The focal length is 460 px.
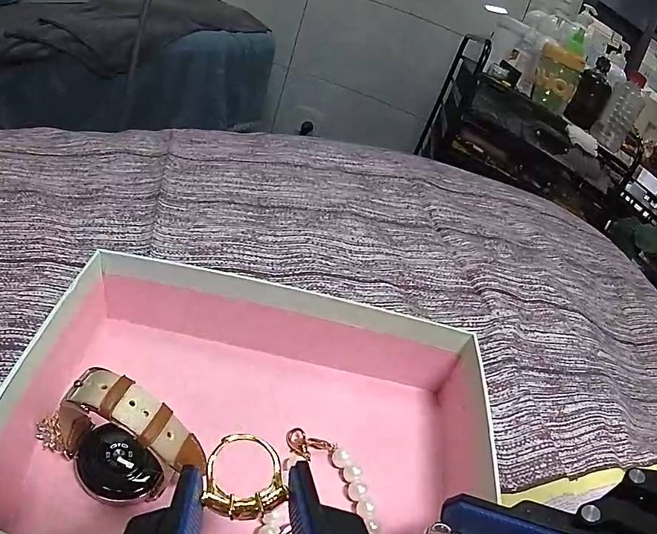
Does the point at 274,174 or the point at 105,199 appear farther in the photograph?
the point at 274,174

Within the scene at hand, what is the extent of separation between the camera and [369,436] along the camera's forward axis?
0.22m

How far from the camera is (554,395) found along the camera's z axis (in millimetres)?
280

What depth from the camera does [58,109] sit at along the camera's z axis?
79.5 centimetres

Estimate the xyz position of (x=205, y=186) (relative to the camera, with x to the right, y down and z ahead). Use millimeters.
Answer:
(-101, -71, 376)

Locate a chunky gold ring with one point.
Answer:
(240, 503)

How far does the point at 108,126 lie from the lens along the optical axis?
0.82 metres

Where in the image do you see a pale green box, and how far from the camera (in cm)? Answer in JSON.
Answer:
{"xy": [286, 297], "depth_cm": 22.3}

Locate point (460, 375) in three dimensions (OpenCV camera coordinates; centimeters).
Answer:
(7.1, 5.4, 22.9)

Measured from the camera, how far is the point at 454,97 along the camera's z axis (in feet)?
2.97

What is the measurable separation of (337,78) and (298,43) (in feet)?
0.54

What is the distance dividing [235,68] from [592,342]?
0.91 metres

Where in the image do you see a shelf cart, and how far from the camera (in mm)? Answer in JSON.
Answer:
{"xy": [509, 115], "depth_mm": 760}

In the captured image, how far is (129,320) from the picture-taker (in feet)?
0.78

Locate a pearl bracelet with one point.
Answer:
[352, 479]

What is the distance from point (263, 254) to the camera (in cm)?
32.0

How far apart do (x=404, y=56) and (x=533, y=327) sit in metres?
1.16

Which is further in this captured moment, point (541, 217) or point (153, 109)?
point (153, 109)

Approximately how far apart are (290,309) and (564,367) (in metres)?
0.22

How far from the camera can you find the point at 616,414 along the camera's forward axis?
0.905ft

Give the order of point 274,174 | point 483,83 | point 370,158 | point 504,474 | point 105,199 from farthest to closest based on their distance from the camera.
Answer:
point 483,83
point 370,158
point 274,174
point 105,199
point 504,474

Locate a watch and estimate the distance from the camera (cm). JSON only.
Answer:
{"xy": [118, 456], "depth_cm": 16.7}
